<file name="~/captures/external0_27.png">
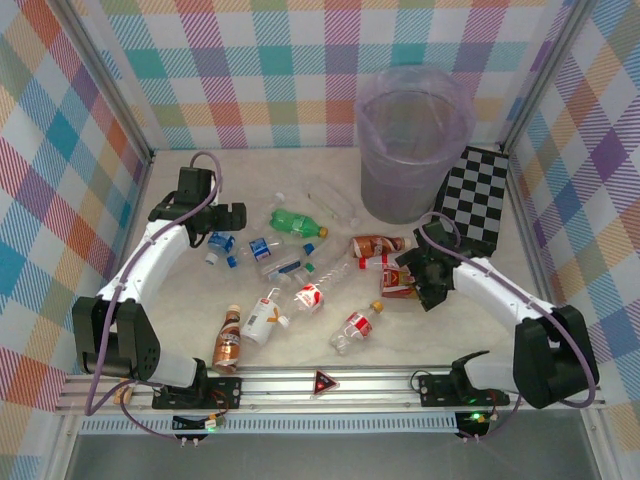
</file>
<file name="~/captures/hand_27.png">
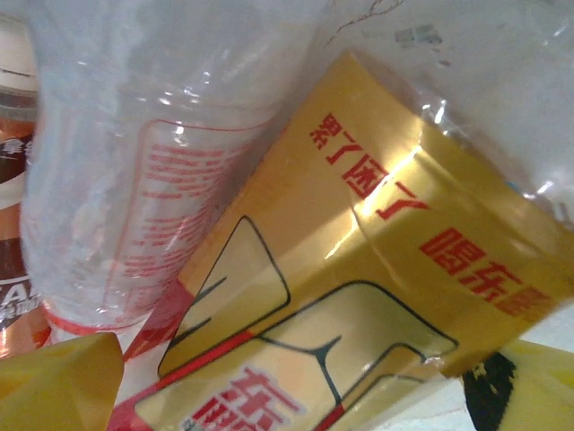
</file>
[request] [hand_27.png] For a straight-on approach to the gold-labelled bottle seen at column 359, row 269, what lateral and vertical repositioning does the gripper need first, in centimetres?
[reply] Right: 1.4 cm, up: 3.3 cm
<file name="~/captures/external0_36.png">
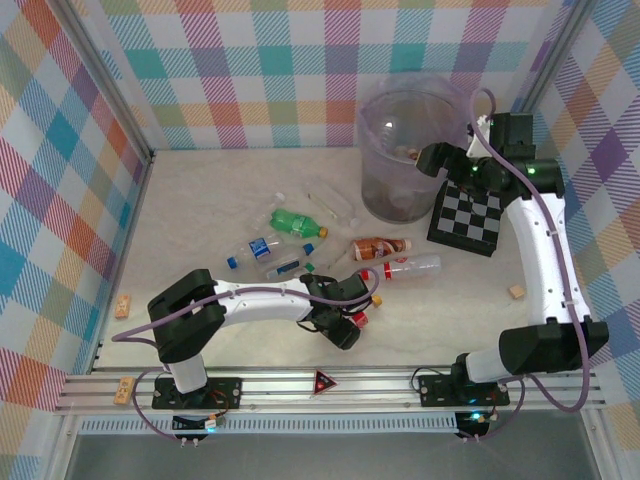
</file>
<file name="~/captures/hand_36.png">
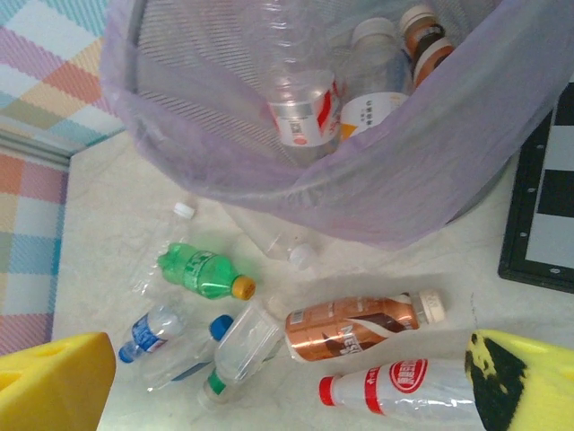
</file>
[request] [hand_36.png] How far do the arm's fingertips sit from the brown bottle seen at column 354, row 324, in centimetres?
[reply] About 27.9 cm
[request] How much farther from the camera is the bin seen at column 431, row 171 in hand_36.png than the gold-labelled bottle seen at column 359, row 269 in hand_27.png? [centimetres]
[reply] 7.5 cm
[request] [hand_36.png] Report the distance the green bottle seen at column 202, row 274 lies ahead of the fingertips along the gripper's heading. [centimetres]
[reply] About 31.8 cm
